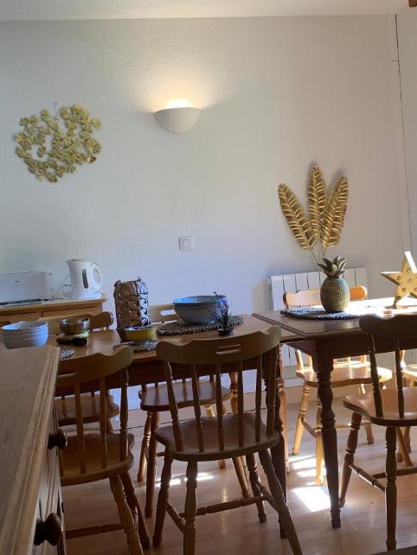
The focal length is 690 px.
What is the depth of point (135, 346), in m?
2.541
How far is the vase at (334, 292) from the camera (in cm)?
297.1
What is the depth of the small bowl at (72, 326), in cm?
276.6
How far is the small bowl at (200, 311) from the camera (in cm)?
282.4
